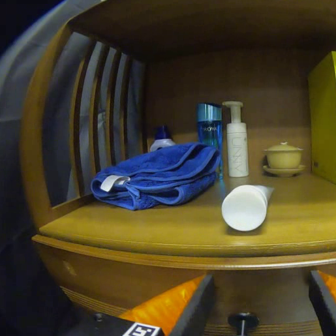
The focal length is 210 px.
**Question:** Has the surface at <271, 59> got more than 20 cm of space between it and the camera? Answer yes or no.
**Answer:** yes

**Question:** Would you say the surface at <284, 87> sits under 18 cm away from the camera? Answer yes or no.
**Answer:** no

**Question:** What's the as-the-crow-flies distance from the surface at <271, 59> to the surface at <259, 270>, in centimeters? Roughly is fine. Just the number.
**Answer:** 57

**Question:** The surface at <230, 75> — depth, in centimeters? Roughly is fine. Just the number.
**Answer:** 50

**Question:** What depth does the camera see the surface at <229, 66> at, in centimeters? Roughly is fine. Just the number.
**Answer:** 50

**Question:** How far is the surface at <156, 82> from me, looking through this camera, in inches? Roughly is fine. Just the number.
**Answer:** 24

